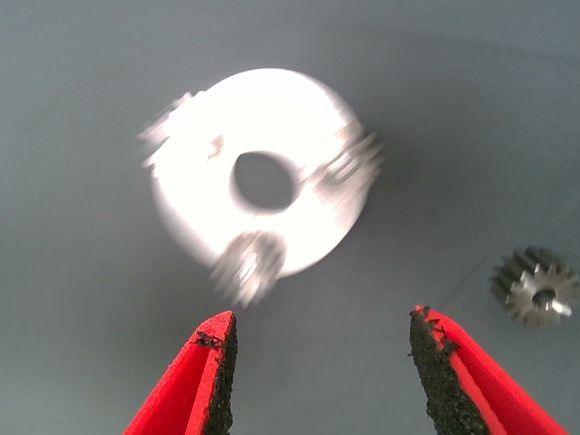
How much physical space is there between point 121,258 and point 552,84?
12.04 inches

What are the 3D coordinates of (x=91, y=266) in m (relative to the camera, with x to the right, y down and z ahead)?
(-0.144, 0.035, 0.276)

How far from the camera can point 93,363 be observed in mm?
311

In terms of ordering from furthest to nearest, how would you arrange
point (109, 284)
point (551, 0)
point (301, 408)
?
point (301, 408) → point (109, 284) → point (551, 0)

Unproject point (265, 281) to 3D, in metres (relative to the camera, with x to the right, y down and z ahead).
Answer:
(-0.018, 0.046, 0.275)

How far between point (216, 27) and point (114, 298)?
0.203 meters

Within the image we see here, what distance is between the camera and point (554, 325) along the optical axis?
28.7cm

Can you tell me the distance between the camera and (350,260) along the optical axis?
0.886 ft

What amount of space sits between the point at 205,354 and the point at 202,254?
0.633ft

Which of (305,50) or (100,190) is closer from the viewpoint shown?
(305,50)

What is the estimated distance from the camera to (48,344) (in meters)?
0.306

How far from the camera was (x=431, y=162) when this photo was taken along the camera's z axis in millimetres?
244

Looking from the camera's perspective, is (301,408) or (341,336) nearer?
(341,336)

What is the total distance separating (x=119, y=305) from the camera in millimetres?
288

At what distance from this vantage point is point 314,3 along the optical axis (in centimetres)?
21.7

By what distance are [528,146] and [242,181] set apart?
187 millimetres

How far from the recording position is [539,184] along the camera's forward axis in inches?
9.94

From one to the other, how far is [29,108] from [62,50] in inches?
1.66

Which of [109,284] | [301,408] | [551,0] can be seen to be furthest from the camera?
[301,408]

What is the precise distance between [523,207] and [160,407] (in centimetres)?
26.7

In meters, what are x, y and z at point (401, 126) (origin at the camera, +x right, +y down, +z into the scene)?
(0.069, -0.056, 0.236)

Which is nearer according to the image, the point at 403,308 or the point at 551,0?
the point at 551,0

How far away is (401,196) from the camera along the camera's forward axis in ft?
0.828
